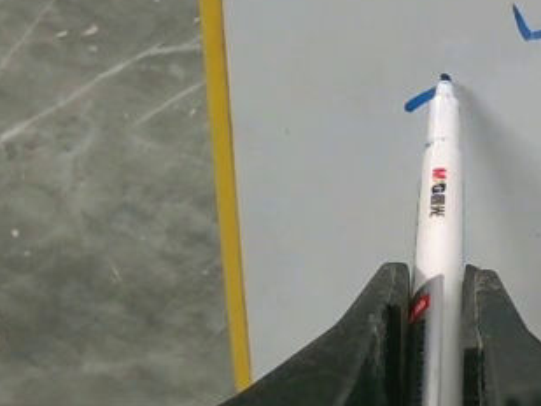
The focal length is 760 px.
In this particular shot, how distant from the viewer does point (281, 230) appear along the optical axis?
0.792ft

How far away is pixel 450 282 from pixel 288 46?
0.324ft

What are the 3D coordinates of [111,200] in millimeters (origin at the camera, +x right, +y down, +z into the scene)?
(-66, -1, 358)

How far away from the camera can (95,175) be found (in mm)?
364

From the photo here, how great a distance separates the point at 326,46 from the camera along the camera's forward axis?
209mm

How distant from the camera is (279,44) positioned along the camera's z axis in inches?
8.35

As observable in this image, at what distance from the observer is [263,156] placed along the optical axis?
231 millimetres

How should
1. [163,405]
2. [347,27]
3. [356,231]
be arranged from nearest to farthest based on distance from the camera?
[347,27] → [356,231] → [163,405]

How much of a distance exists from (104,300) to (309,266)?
12.6 centimetres

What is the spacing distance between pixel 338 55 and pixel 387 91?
1.7cm

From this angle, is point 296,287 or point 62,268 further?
point 62,268

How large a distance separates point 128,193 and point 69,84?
0.208 feet

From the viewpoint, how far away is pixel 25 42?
15.58 inches

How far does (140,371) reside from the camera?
0.329 metres

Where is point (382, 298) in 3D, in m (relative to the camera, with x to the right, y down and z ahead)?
(0.019, 0.016, 0.129)

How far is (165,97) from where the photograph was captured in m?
0.372

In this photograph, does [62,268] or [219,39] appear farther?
[62,268]

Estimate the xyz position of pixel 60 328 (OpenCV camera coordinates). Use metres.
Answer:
(-0.082, 0.051, 0.342)

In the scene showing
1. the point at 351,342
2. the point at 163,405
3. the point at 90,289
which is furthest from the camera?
the point at 90,289

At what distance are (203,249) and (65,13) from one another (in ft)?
0.463

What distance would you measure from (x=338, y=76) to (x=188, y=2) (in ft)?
0.643

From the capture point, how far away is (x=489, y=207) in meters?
0.220

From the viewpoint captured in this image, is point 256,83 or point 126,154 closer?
point 256,83
